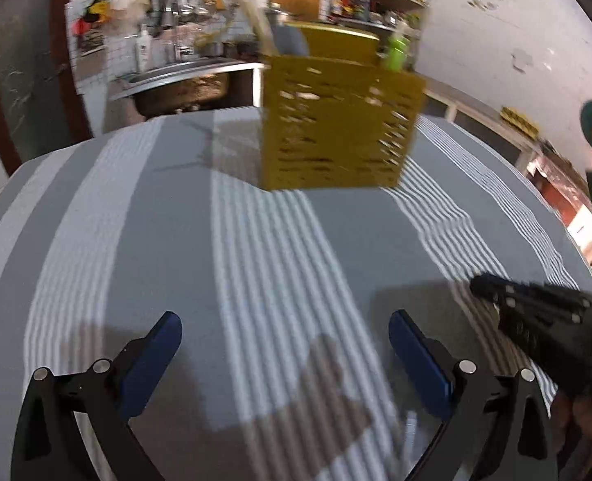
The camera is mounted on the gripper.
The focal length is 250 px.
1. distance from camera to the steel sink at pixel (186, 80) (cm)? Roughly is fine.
79cm
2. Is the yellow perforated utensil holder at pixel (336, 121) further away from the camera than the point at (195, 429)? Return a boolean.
true
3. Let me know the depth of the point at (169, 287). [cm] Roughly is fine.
16cm
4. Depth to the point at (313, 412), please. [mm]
116mm
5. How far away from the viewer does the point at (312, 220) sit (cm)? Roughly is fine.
21cm
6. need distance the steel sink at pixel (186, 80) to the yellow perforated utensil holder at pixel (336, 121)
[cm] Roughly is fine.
93cm
